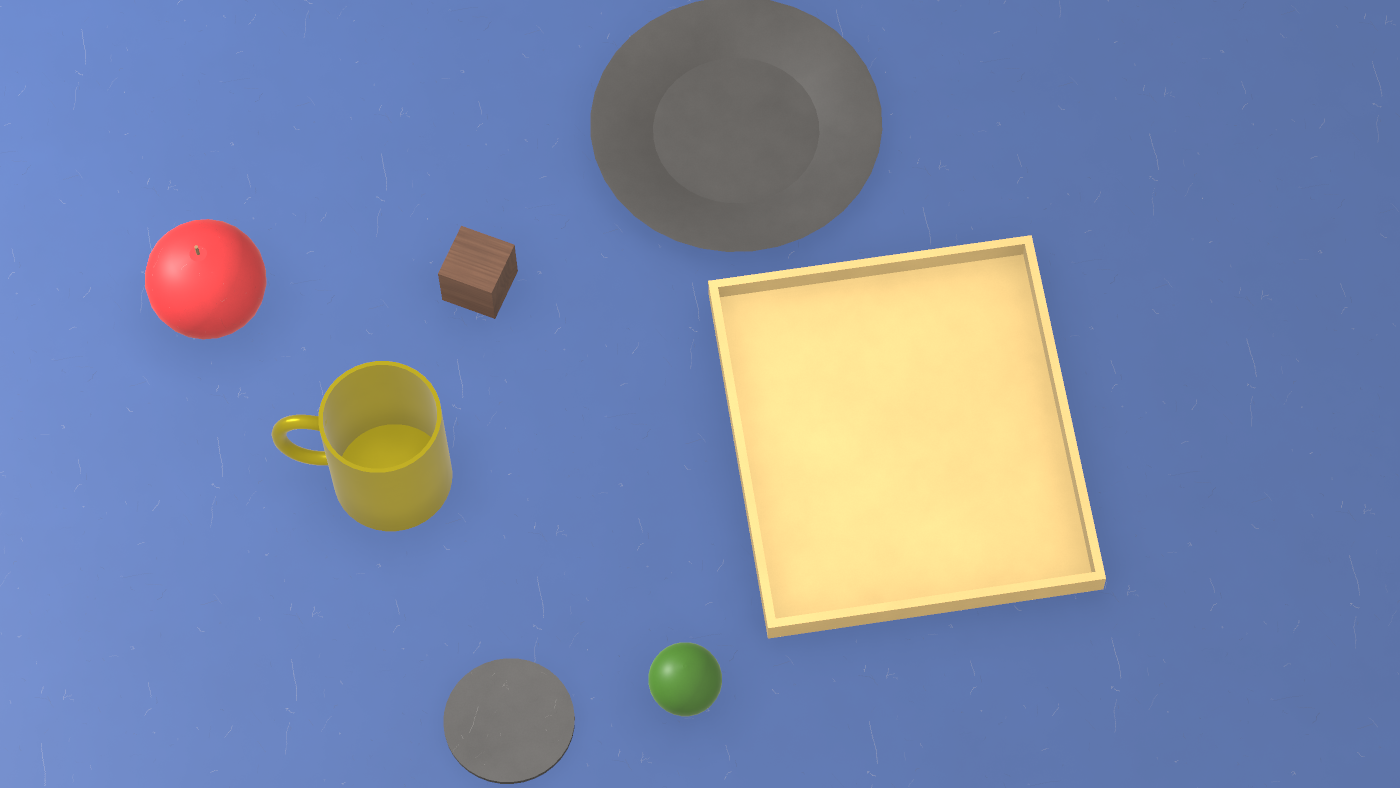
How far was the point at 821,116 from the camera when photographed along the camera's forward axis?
2.607 m

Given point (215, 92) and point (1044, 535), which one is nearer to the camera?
point (1044, 535)

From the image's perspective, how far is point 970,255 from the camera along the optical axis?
254.9cm

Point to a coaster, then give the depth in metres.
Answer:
[509, 721], 2.414 metres

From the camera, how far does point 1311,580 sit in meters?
2.455

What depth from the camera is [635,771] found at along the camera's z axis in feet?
7.880

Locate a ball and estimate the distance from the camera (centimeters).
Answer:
(685, 679), 237.9 centimeters

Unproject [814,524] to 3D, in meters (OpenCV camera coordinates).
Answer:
(0.079, 0.090, 2.473)

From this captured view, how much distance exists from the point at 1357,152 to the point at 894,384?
38.5 centimetres

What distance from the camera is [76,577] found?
246.6 cm

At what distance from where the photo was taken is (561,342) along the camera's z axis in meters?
2.538

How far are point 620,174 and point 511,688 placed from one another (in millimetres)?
394

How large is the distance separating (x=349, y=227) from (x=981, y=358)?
461 millimetres

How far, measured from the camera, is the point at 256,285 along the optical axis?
250.0 cm

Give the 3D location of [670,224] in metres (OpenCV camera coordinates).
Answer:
(-0.021, -0.120, 2.561)

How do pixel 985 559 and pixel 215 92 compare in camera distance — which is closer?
pixel 985 559

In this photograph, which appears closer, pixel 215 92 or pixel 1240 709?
pixel 1240 709

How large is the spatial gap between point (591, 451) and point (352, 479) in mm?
183

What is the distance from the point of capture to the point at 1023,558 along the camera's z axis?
2461 millimetres
